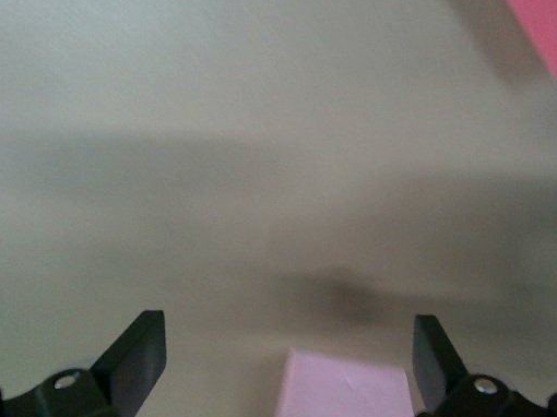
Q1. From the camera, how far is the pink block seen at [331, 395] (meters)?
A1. The distance from the camera to the pink block seen at [331, 395] comes out to 0.209 m.

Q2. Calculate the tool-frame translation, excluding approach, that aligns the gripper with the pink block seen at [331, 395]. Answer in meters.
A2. The sideways and vertical offset from the gripper's axis to the pink block seen at [331, 395] is 0.017 m to the right and 0.051 m down.

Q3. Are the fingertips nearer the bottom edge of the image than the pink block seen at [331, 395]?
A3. No.

